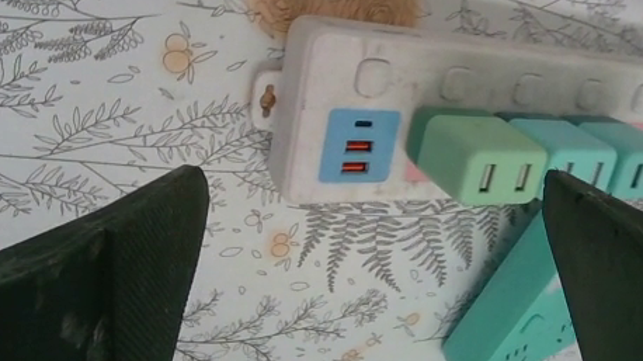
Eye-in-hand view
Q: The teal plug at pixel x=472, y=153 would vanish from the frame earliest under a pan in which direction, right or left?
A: left
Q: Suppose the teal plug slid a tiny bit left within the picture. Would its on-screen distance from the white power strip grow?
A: no
